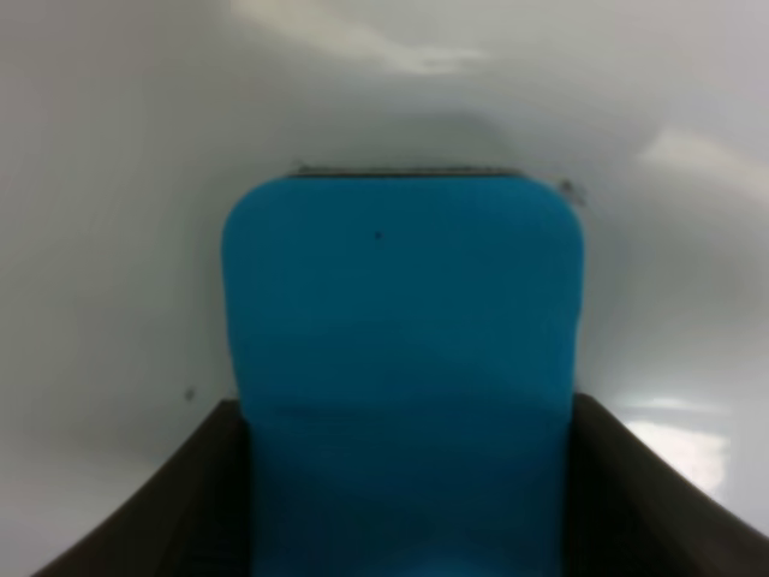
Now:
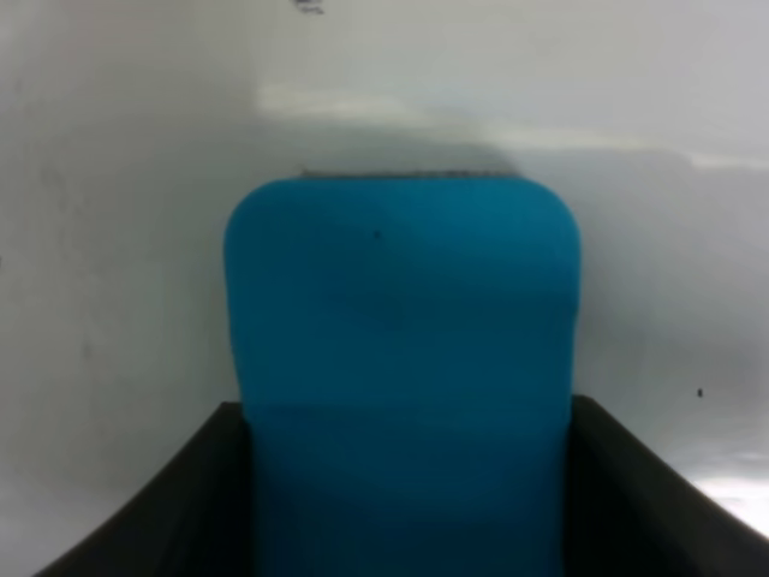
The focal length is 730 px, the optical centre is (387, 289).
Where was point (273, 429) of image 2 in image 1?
moved
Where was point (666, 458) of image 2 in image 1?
on the gripper
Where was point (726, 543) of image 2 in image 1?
on the gripper
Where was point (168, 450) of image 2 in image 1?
on the gripper
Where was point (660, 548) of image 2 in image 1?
on the gripper
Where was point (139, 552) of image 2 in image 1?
on the gripper
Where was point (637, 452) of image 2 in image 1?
on the gripper
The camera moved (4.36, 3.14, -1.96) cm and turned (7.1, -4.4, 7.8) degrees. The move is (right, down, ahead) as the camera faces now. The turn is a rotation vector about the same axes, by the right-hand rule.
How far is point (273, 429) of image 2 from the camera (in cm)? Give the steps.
In image 1: it moved, so can't triangulate
Estimated depth ≈ 12.0 cm
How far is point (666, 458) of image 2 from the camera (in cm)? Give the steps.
In image 1: it moves with the camera, so can't triangulate
Estimated depth ≈ 10.1 cm
